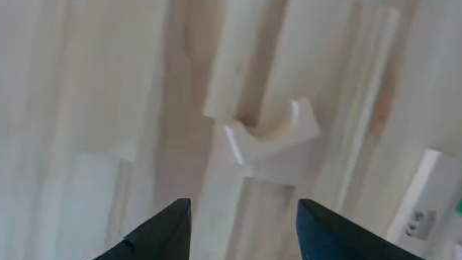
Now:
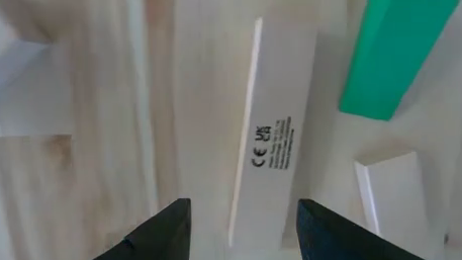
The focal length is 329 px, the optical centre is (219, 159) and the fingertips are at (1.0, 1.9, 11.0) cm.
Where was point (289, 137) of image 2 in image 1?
[432, 222]
